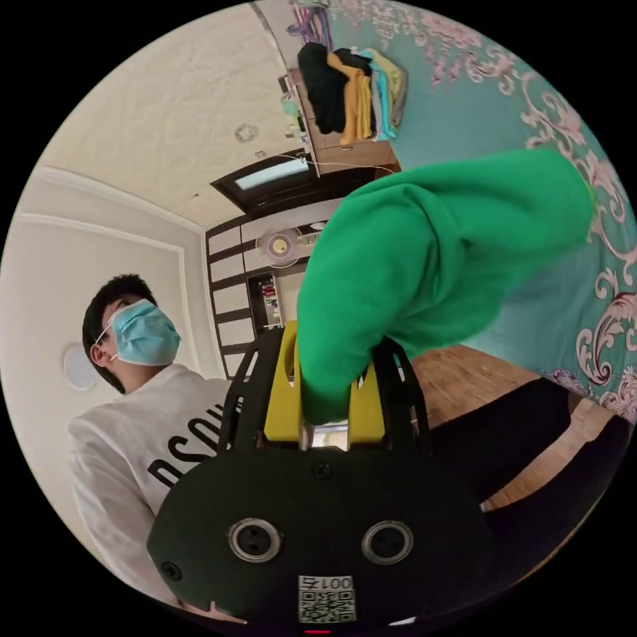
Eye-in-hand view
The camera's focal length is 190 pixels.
Q1. Estimate the camera's range to point (371, 422). Answer in a sentence.
A1. Point (371, 422) has a depth from the camera of 2.5 inches.

Q2. Estimate the distance that separates point (369, 468) and point (269, 460). Answer in a sentence.
A2. The straight-line distance between point (369, 468) and point (269, 460) is 1.2 inches.

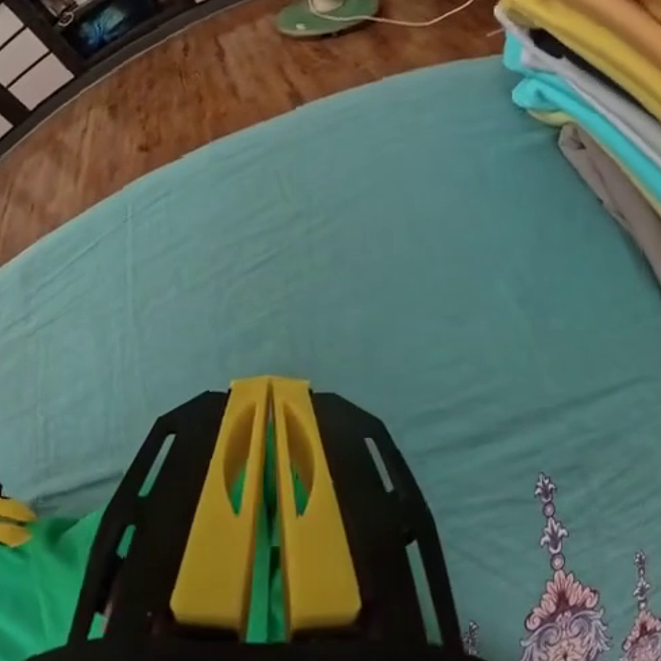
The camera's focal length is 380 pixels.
Q3. Estimate the camera's range to point (208, 412). Answer in a sentence.
A3. Point (208, 412) has a depth from the camera of 3.8 inches.

Q4. Estimate the distance that separates point (464, 565) and point (560, 567). Answer in a sentence.
A4. The straight-line distance between point (464, 565) and point (560, 567) is 2.2 inches.

